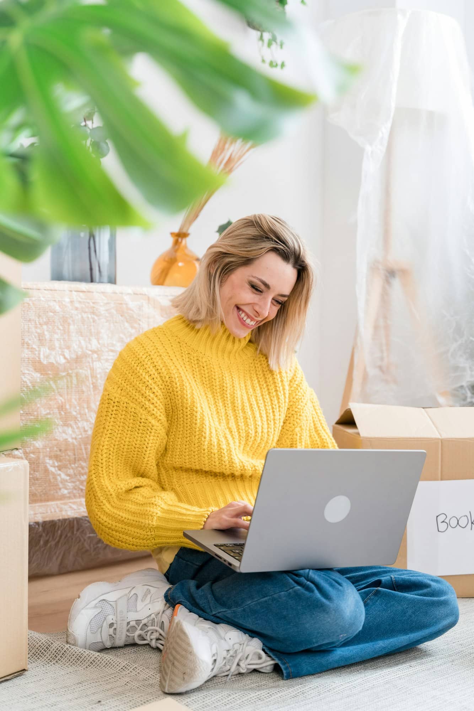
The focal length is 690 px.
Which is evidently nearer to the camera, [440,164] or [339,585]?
[339,585]

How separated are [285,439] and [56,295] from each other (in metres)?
0.56

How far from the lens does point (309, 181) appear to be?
2285mm

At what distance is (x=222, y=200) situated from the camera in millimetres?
2062

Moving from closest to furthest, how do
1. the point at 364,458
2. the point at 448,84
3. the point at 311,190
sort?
1. the point at 364,458
2. the point at 448,84
3. the point at 311,190

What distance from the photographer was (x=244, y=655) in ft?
3.41

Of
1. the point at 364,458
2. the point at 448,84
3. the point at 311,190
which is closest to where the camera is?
the point at 364,458

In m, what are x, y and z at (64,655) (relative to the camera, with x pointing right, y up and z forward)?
(-0.27, -0.47, 1.08)

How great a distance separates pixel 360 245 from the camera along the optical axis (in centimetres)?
179

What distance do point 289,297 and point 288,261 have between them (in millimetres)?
97

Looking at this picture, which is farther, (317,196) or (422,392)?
(317,196)

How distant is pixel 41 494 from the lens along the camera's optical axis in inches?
54.9

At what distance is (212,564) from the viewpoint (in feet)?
3.76

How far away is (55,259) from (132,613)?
2.62 feet

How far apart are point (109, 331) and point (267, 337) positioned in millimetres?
385

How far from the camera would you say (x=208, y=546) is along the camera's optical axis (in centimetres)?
100

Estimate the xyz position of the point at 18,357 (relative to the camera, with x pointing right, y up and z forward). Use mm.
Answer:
(-324, -3, 1024)

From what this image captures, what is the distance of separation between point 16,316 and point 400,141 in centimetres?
116

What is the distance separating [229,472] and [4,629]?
44 cm

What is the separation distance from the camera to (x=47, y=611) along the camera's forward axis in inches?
51.9

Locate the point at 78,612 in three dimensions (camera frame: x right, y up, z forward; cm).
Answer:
(-25, -41, 109)

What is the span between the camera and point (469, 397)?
68.1 inches

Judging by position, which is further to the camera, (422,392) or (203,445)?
(422,392)
